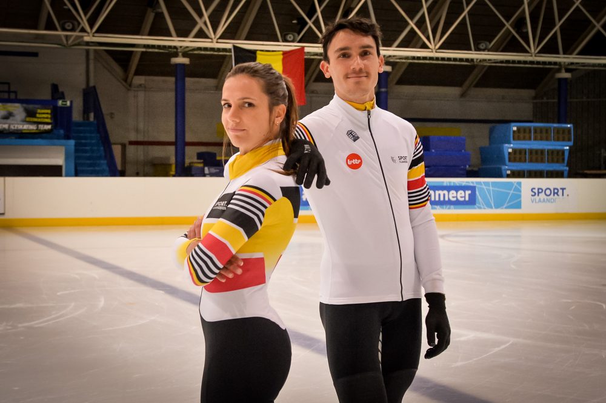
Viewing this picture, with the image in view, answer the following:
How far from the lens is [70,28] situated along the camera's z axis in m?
15.9

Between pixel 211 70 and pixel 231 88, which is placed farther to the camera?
pixel 211 70

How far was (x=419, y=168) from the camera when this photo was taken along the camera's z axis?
7.50 ft

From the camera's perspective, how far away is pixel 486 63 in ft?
61.7

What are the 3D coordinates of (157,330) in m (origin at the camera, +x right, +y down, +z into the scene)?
(-1.02, 0.91, 4.67)

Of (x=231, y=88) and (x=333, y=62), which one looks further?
(x=333, y=62)

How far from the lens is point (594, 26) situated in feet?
74.2

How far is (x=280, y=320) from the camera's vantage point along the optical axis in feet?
5.70

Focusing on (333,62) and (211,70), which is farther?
(211,70)

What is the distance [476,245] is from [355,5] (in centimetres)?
1245

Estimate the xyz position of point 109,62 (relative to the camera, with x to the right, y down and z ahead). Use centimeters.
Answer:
(-675, -484, 2323)

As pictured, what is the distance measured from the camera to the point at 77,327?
15.6ft

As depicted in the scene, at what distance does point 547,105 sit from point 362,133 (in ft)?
89.3

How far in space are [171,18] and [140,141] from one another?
566 centimetres

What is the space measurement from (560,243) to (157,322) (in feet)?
25.0

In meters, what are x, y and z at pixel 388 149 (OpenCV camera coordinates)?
(0.28, -0.17, 2.16)

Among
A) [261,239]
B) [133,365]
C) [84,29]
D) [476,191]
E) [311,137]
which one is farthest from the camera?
[84,29]

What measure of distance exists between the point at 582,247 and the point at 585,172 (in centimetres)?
1290

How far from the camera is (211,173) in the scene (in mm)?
20141

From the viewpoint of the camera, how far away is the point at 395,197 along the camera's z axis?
2121mm

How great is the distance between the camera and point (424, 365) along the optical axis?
383cm

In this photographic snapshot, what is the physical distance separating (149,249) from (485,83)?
2068 centimetres

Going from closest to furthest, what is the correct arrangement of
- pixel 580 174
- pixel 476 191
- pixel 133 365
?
pixel 133 365 → pixel 476 191 → pixel 580 174
